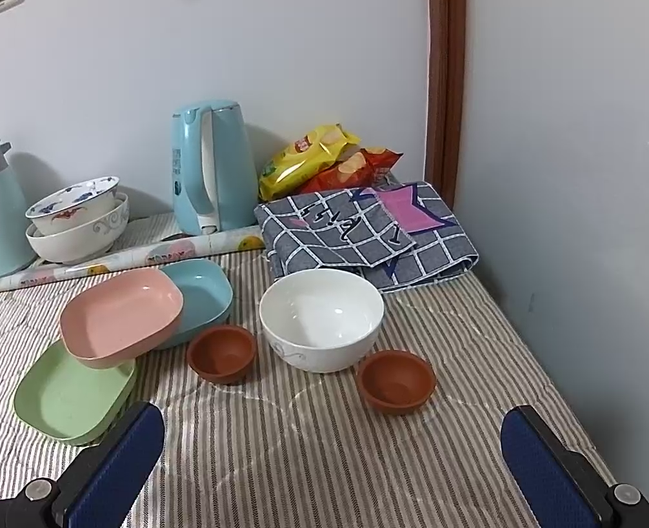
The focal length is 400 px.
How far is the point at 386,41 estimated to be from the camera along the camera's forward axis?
65.3 centimetres

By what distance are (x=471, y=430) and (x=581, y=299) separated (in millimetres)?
269

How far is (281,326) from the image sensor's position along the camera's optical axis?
40.0 cm

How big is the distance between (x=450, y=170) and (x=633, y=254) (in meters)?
0.459

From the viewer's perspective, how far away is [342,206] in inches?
21.99

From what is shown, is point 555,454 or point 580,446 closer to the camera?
point 555,454

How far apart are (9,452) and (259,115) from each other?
64.8cm

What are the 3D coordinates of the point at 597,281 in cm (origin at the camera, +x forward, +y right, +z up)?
(41.4, 34.3, -1.6)

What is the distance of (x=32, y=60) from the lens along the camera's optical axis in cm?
51.3

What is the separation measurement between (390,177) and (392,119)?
11.8 centimetres

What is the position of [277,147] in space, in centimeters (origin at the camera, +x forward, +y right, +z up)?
(72.1, -8.8, 21.9)

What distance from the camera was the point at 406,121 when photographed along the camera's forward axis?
0.746 metres

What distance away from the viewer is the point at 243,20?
23.11 inches

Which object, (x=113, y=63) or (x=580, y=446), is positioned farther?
(x=113, y=63)

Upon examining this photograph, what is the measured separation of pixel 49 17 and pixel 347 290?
0.710m

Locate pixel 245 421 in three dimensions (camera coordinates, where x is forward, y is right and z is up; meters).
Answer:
(0.342, -0.074, -0.144)

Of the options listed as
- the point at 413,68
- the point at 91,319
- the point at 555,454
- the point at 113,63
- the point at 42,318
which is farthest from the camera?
the point at 413,68

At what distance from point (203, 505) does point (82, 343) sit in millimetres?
227

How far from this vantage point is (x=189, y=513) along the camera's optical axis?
26.3 cm

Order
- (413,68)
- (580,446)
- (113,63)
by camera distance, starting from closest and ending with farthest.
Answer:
(580,446), (113,63), (413,68)

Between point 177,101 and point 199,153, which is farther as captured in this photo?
point 177,101

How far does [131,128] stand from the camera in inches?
25.05

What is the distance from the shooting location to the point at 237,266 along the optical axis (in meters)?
0.555
